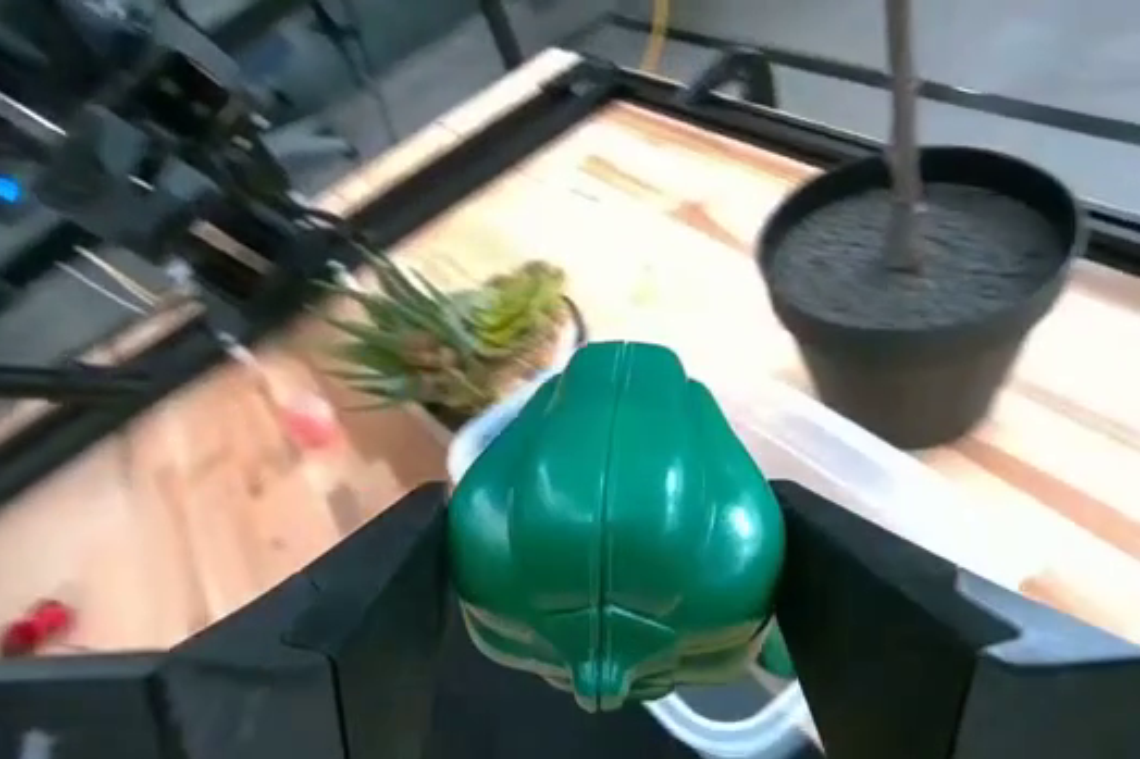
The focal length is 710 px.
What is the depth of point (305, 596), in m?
0.069
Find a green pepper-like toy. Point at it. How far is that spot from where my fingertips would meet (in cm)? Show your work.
Where the fingertips would meet: at (618, 512), depth ~ 10.9 cm
Green pepper-like toy: at (616, 523), depth ~ 8.2 cm
Ahead = object depth - fingertip depth = 8.2 - 10.9 = -2.7 cm
Right of the fingertips ~ -0.3 cm
Down from the fingertips ~ -0.3 cm
Total distance = sqrt(ahead**2 + right**2 + down**2) = sqrt((-2.7)**2 + (-0.3)**2 + (-0.3)**2) = 2.7 cm
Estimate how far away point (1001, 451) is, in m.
0.320
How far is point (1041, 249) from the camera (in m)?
0.281
